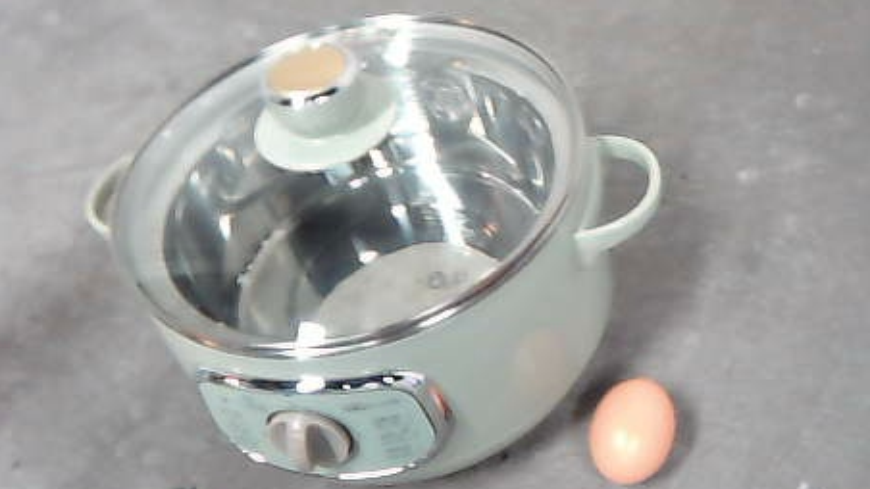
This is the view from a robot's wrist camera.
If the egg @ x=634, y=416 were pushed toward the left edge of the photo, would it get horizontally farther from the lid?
No

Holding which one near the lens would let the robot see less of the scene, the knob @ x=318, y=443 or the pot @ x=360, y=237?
The pot

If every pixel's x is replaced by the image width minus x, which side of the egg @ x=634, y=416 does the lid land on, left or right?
Right

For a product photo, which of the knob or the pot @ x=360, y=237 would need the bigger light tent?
The pot

